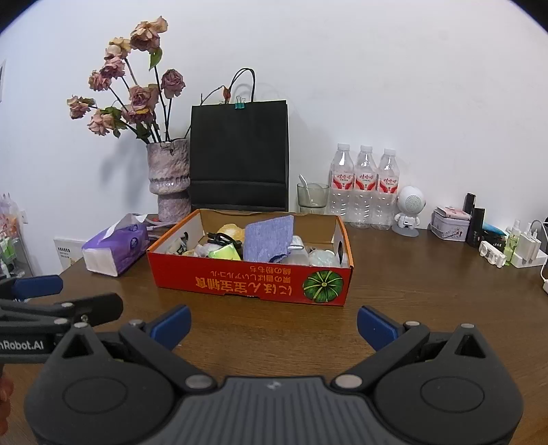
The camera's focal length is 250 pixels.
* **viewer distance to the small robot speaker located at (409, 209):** 62 centimeters
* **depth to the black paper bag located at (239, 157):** 59 centimeters
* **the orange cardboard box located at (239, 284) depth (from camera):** 38 centimeters
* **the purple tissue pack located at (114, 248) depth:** 42 centimeters
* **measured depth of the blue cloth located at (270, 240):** 45 centimeters
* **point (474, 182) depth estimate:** 60 centimeters
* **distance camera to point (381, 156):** 63 centimeters
